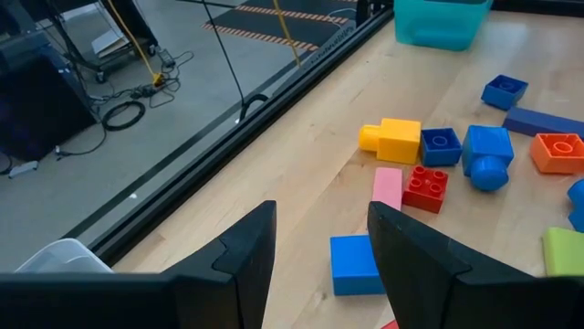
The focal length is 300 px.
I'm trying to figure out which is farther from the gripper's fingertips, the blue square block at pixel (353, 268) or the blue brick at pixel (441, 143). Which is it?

the blue brick

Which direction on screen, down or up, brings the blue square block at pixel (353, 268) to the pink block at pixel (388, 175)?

up

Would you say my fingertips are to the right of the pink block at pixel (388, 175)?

no

